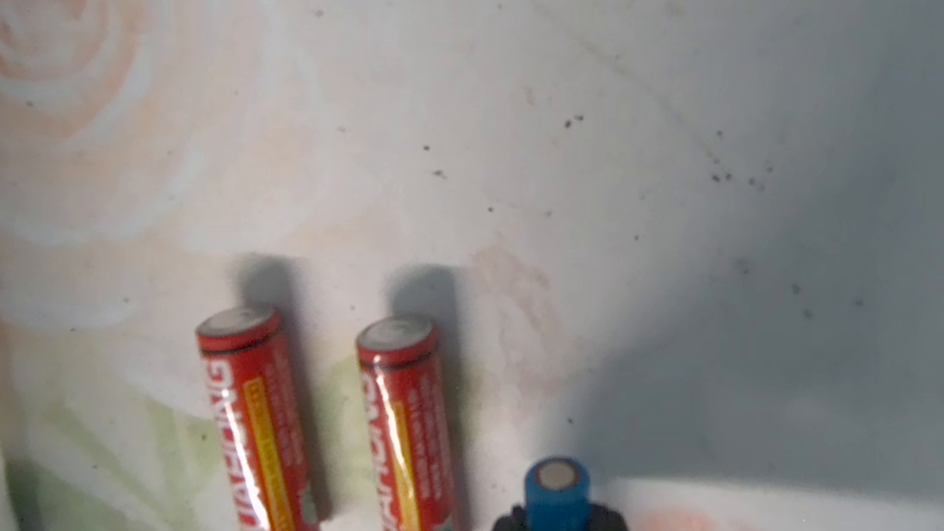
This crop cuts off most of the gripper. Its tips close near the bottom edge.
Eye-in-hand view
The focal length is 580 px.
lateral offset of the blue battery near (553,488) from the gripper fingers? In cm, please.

0.2 centimeters to the right

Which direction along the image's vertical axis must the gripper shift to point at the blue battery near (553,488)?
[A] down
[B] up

[B] up

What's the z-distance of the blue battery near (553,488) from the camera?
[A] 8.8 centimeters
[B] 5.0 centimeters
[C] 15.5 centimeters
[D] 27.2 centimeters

[A] 8.8 centimeters

